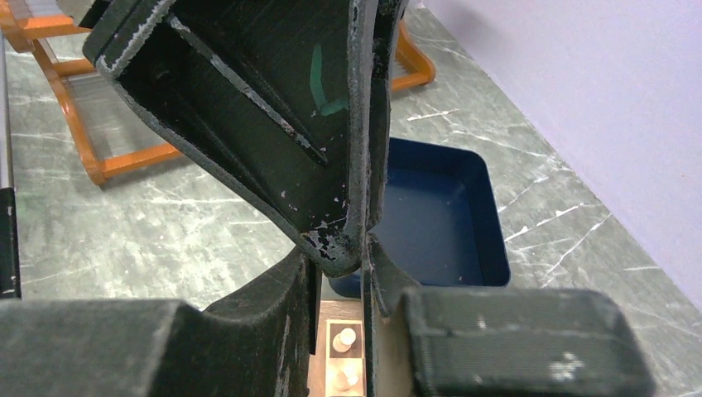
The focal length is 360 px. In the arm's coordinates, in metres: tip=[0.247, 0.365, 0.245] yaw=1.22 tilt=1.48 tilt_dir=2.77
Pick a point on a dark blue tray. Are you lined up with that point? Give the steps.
Dark blue tray: pixel (437, 231)
Where the gripper would land if lowered vertically: (294, 356)
Gap right in the picture ≈ 0.162 m
Gap up in the picture ≈ 0.153 m
Picture right, in the arm's axes = (cos(yaw), sin(yaw)) = (cos(1.22), sin(1.22)) = (0.344, 0.939)
Picture up, in the arm's axes = (-sin(yaw), cos(yaw)) = (-0.939, 0.344)
Move = gap right × picture right + gap up × picture up = 0.162 × (0.344, 0.939) + 0.153 × (-0.939, 0.344) = (-0.088, 0.205) m
New position = tip + move = (0.247, 0.365) + (-0.088, 0.205) = (0.159, 0.570) m
Length of the move = √((-0.088)² + 0.205²) = 0.223 m
Lined up (within 0.02 m)? 0.223 ≥ 0.02, so no
